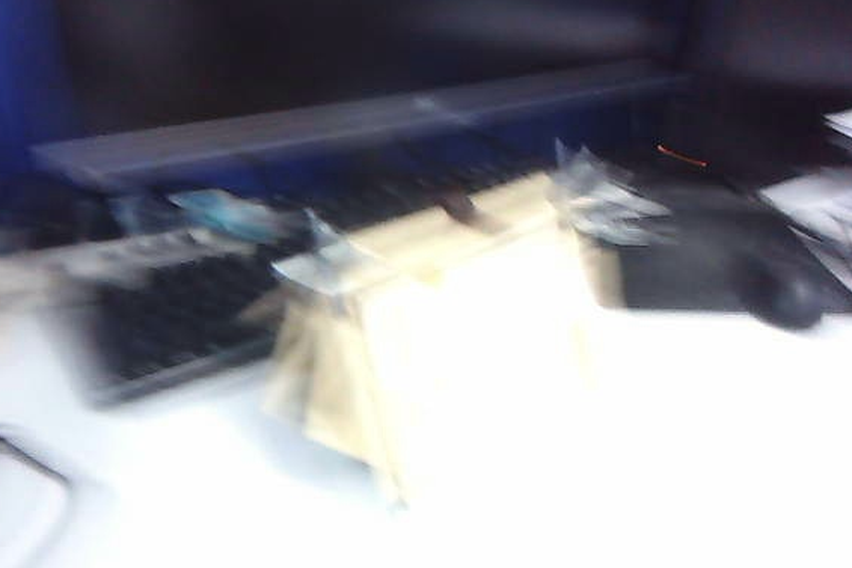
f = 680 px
Q: How wide does the mouse seen at <775, 293> measure? (in cm)
A: roughly 5.1 cm
Q: How long is the mouse seen at <775, 293> physically? (in cm)
A: roughly 7.8 cm
